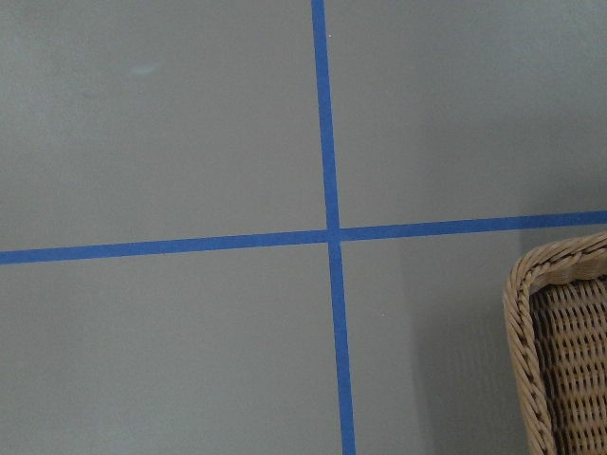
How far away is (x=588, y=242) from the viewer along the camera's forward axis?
27.9cm

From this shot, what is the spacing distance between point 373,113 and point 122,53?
21.0cm

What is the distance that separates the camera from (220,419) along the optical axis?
1.132 feet

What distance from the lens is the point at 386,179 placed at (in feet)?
1.153

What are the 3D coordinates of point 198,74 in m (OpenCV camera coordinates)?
(-0.085, -0.126, 0.358)

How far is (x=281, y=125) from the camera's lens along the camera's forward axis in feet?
1.164

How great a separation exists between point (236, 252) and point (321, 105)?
0.447ft

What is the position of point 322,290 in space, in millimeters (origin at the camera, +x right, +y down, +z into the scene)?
(15, 48, 347)

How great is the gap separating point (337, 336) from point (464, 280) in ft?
0.356

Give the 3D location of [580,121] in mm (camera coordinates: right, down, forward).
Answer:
(222, -86, 351)

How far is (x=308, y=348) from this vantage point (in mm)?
345

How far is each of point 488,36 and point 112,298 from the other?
0.369m

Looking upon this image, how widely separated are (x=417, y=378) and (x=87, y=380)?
0.260 metres

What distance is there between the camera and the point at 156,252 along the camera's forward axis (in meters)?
0.351

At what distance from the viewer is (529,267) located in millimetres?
280

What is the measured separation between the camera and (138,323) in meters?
0.350

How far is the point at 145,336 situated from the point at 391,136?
0.253 metres

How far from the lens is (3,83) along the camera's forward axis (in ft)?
1.181
